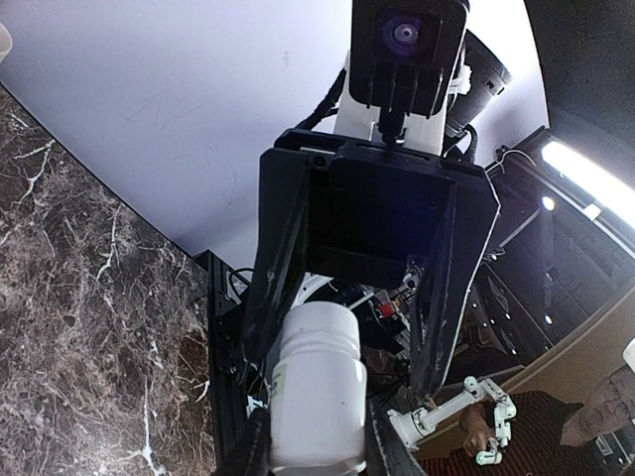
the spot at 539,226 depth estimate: 376.9 cm
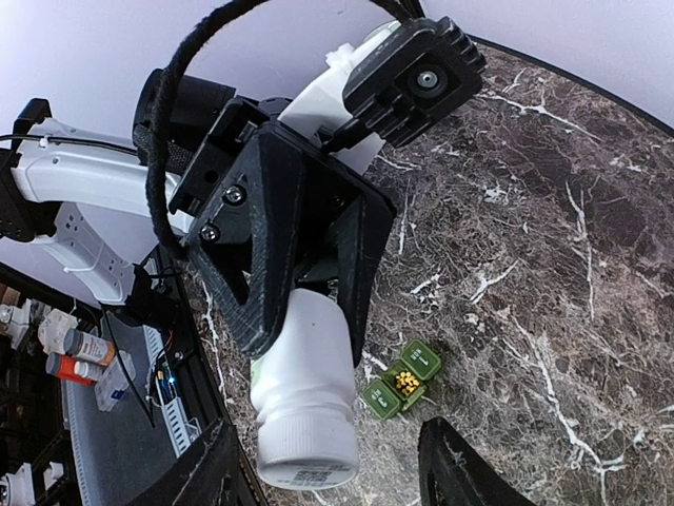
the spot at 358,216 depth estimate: 14.6 cm
